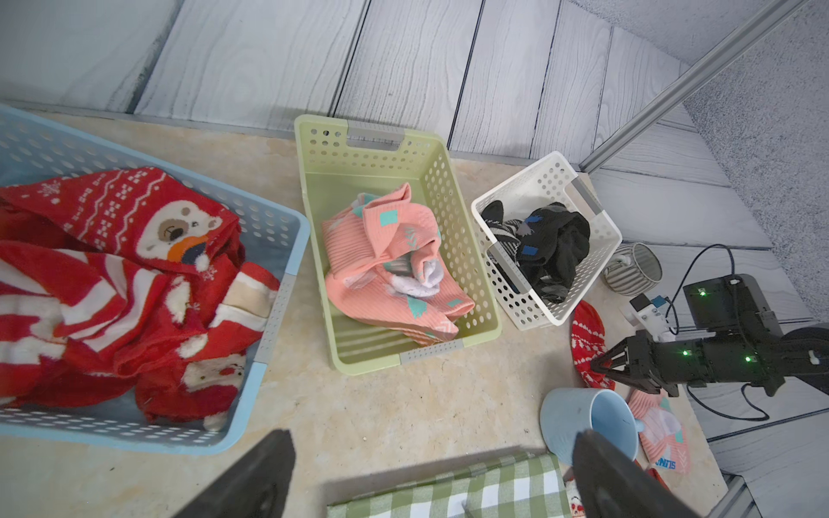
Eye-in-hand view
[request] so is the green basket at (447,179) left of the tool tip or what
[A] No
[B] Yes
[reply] A
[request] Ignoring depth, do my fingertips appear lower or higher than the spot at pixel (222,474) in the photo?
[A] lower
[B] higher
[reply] B
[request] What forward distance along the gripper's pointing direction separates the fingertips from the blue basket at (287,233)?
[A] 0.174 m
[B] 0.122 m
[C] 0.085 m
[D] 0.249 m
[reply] D
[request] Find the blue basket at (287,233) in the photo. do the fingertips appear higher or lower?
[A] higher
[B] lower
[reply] B
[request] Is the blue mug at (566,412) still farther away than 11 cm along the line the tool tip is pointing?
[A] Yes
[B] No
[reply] A
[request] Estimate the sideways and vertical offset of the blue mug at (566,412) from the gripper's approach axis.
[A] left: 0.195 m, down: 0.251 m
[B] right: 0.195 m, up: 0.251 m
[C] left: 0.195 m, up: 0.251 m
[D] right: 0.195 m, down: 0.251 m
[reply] D
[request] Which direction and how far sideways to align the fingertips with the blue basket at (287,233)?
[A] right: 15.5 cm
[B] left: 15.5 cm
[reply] B
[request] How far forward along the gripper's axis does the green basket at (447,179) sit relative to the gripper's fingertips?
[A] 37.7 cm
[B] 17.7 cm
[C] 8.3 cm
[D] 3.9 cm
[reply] A
